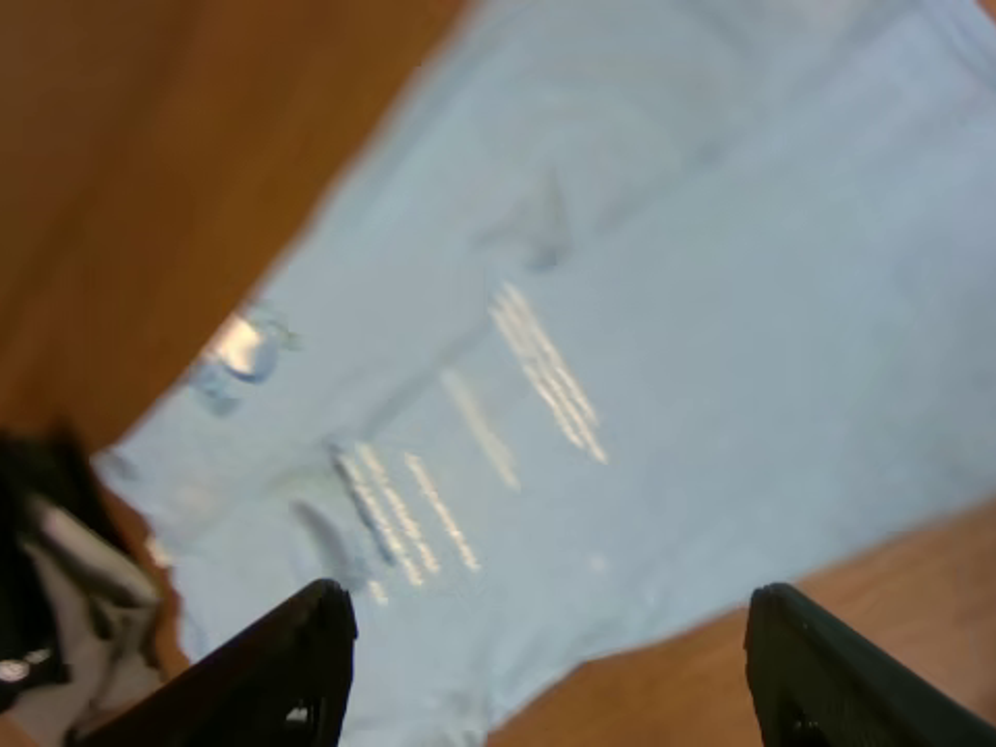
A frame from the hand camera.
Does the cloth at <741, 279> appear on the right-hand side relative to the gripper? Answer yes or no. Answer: yes
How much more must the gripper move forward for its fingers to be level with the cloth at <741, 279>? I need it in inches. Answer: 9.8in
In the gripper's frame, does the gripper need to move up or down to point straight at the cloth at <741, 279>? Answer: down
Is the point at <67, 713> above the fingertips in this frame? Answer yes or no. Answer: no
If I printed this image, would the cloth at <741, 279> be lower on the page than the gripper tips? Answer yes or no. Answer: no
